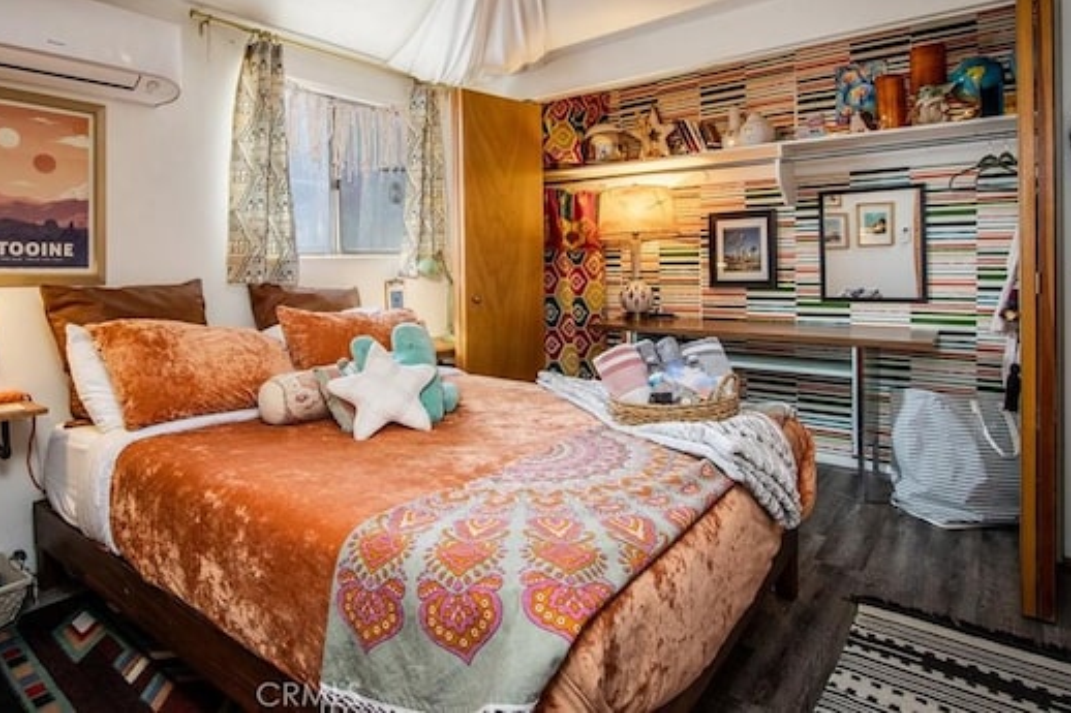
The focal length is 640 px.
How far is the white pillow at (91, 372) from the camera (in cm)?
224.8
